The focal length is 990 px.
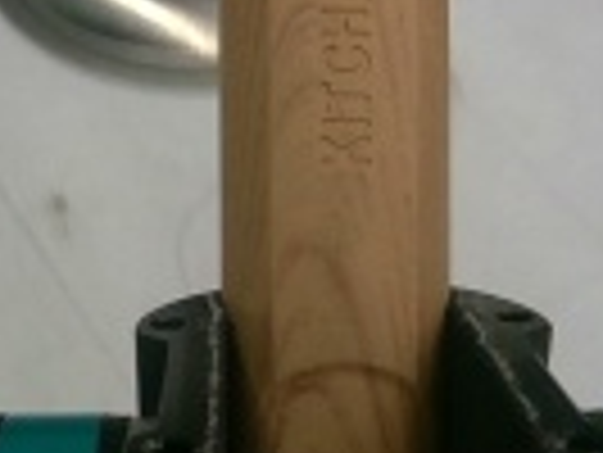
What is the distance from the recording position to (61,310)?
242 mm

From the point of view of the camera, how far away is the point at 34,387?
229 mm

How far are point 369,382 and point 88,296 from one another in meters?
0.161

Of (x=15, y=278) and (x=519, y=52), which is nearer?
(x=15, y=278)

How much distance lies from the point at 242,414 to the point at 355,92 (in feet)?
0.112

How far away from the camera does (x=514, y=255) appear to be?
0.259 meters

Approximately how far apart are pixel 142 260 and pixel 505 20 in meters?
0.138

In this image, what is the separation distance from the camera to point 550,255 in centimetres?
26.0

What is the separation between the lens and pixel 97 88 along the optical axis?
28.7cm

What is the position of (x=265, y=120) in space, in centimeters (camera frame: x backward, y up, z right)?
(-10.1, 1.0, -0.4)

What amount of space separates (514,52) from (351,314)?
0.734 ft

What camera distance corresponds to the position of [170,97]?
0.286 metres

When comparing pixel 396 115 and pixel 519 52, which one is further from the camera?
pixel 519 52

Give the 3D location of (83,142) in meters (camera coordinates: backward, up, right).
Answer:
(-0.275, 0.023, -0.061)

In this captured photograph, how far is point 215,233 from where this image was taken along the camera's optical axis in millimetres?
259

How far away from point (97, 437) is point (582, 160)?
225 millimetres

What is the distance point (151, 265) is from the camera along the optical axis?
0.252 m

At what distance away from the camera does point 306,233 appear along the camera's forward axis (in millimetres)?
98

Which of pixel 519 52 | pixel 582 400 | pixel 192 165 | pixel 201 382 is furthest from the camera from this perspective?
pixel 519 52

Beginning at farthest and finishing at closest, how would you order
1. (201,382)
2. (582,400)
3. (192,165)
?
(192,165) > (582,400) > (201,382)

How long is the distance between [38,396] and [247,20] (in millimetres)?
149

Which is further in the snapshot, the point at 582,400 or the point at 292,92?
the point at 582,400

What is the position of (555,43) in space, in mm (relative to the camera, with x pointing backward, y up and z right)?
(-307, 54, 75)
